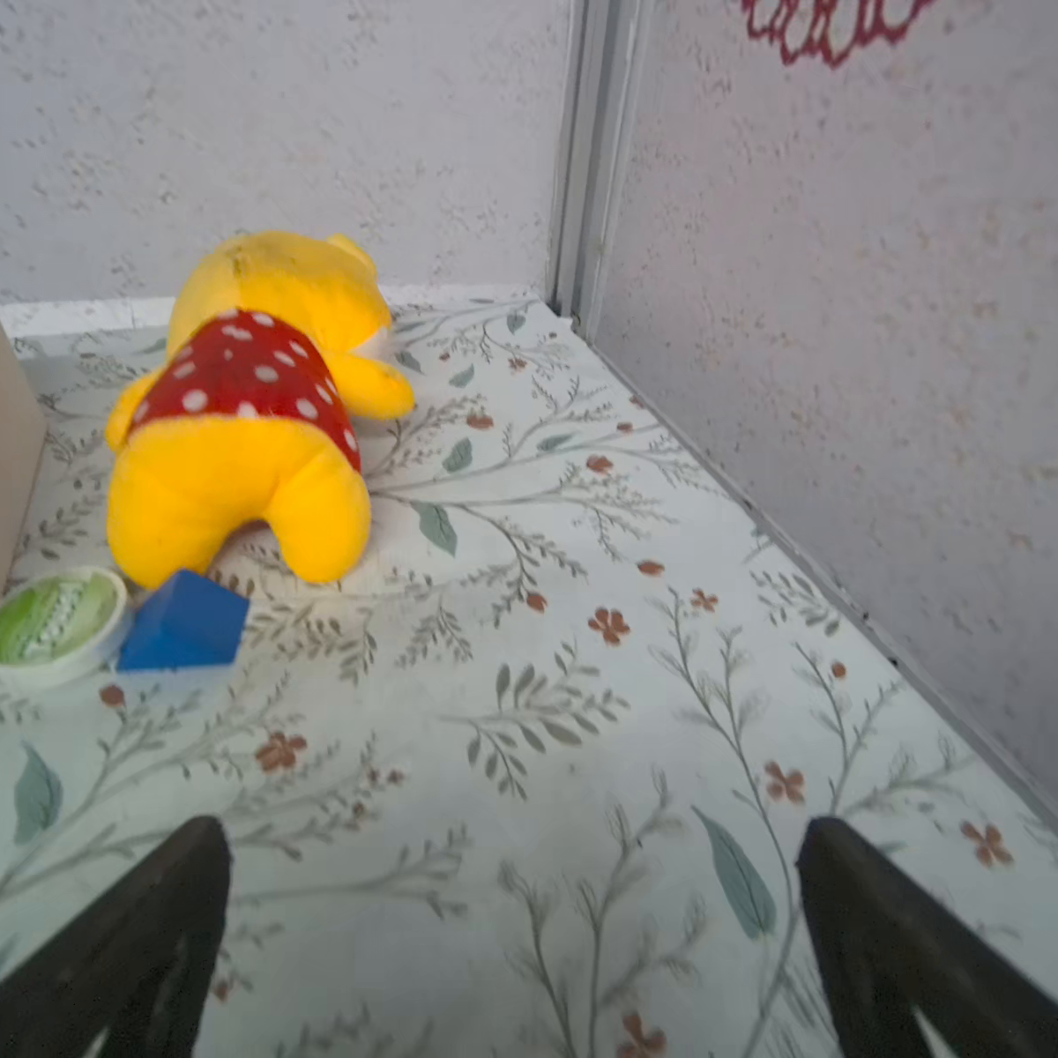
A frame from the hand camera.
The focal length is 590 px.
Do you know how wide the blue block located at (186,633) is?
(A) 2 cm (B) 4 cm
B
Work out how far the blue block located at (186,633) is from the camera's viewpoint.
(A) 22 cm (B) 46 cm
A
